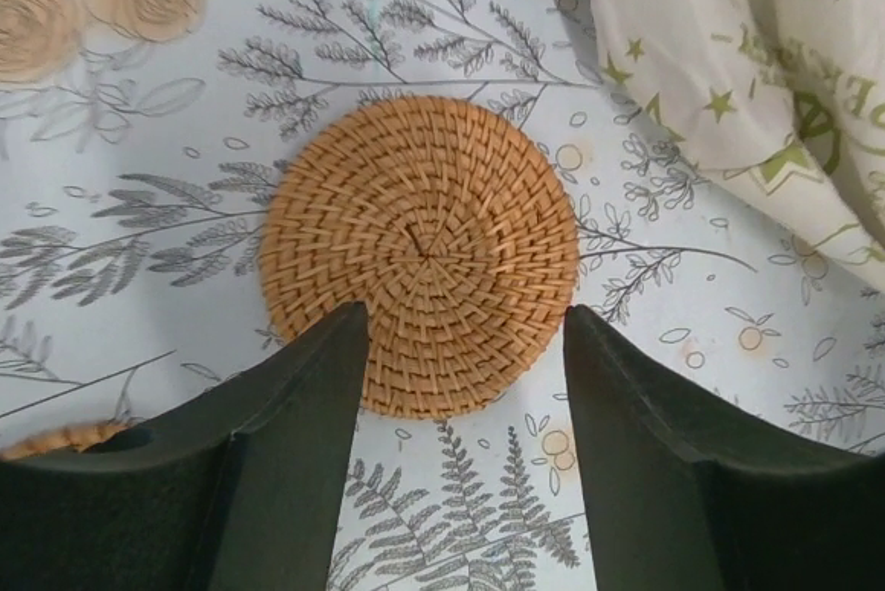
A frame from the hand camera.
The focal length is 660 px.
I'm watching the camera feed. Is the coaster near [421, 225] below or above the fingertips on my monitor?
above
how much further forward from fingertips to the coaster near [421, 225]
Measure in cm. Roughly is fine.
5cm
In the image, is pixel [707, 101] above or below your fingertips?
above
